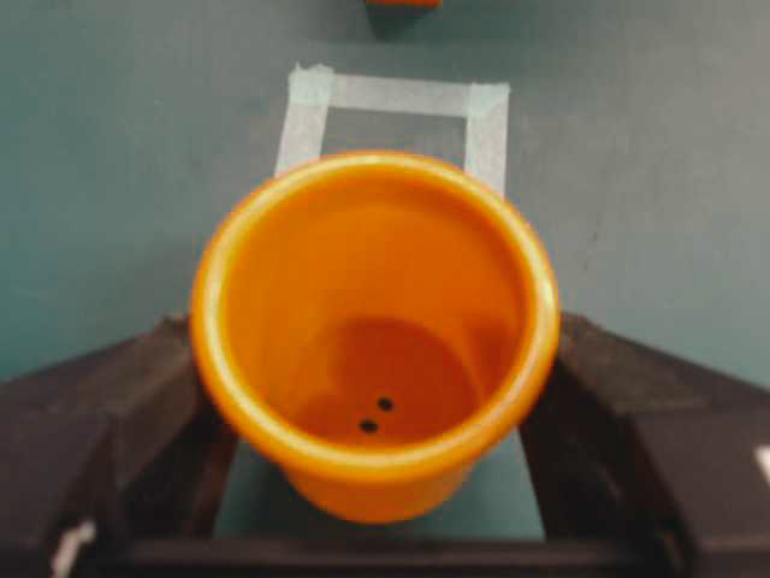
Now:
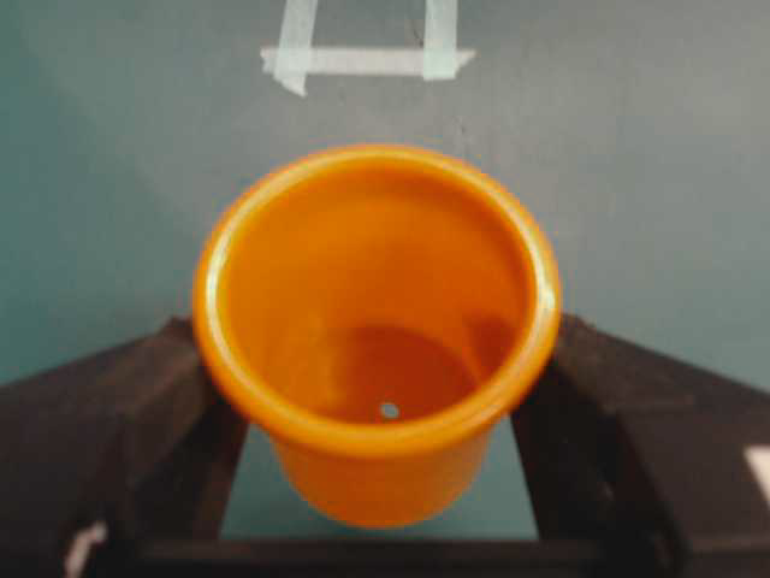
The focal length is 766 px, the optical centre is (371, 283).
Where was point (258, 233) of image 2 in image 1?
moved
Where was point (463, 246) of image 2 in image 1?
moved
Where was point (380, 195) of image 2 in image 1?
moved
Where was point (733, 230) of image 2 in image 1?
out of view
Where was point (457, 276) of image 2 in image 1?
moved
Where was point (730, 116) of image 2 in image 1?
out of view
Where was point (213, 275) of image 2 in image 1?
moved
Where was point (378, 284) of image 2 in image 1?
moved
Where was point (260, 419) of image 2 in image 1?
moved
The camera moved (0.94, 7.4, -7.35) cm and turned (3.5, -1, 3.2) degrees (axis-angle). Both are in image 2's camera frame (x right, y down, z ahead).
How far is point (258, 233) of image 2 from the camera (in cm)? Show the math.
Same point in image 1: it moved, so can't triangulate
Depth: about 12.7 cm
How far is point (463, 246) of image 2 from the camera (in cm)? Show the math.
Same point in image 1: it moved, so can't triangulate
Depth: about 13.6 cm
